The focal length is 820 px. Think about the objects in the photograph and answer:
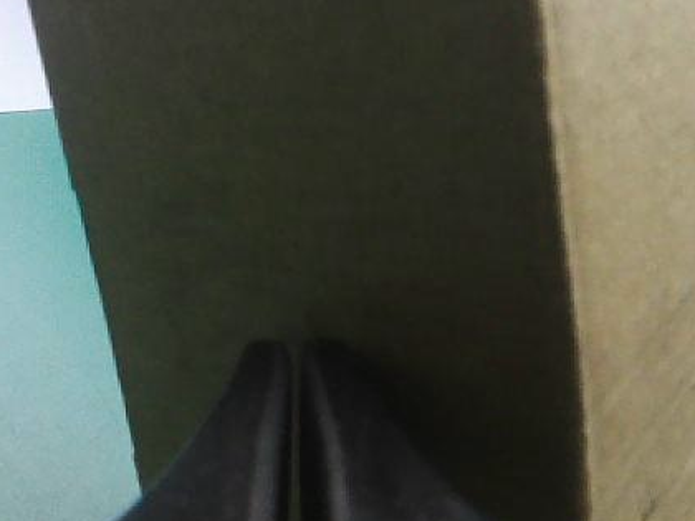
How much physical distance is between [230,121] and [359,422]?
0.156 ft

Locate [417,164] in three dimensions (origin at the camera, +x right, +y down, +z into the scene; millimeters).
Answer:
(8, -12, 98)

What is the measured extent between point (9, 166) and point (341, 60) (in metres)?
0.729

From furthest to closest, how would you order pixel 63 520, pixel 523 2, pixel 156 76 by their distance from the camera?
pixel 63 520 → pixel 156 76 → pixel 523 2

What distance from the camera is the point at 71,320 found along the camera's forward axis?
66.2cm

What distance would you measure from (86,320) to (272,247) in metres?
0.594

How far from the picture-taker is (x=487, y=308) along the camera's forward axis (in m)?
0.099

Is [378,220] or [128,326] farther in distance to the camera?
[128,326]

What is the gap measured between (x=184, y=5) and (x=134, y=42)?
0.044 feet

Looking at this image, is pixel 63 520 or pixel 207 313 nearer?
pixel 207 313

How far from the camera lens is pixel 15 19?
9.118ft

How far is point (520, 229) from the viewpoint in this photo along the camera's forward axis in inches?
3.66

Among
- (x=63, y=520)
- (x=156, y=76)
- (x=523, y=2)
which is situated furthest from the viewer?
(x=63, y=520)

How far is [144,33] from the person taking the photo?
0.121m

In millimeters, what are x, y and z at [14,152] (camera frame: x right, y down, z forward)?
(-324, -104, 773)

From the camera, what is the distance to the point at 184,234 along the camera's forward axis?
0.131m

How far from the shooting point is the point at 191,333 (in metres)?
0.139

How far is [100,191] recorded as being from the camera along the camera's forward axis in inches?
5.59

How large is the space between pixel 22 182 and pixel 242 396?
71.6 centimetres

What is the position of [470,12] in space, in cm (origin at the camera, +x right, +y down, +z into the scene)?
(1.3, -2.7, 8.8)

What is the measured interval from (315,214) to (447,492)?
0.143 ft

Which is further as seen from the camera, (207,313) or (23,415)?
(23,415)

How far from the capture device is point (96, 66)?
0.131 meters
